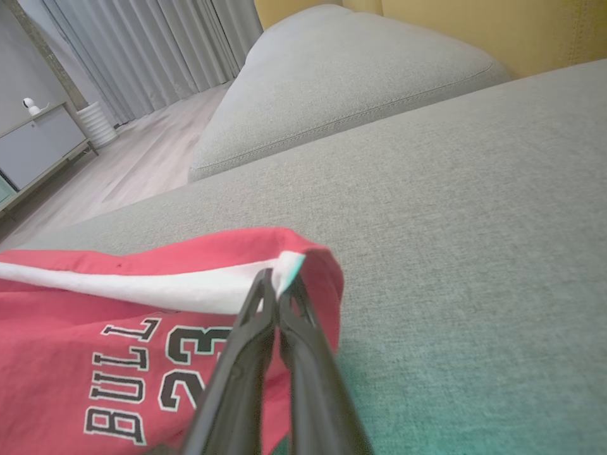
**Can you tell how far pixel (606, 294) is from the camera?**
roughly 12.5 centimeters

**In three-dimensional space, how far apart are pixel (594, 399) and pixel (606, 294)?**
roughly 4.5 centimeters

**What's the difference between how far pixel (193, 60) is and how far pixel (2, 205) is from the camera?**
roughly 156.0 centimeters

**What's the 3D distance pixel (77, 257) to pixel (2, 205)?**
roughly 234.9 centimeters

